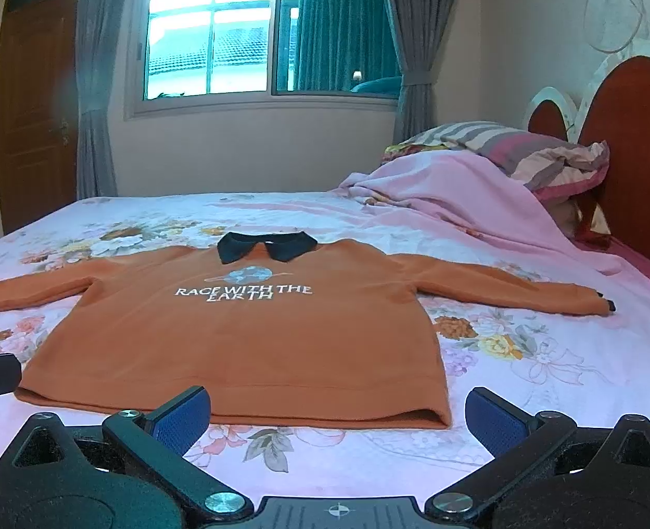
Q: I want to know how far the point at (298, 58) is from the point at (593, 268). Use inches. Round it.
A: Around 77in
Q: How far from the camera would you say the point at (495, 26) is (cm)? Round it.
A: Around 165cm
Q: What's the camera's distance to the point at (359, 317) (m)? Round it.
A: Around 0.49m
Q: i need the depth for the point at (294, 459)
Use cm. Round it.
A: Around 28cm
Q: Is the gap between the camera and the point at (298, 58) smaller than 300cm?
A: Yes
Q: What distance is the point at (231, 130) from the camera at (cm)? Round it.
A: Around 202cm
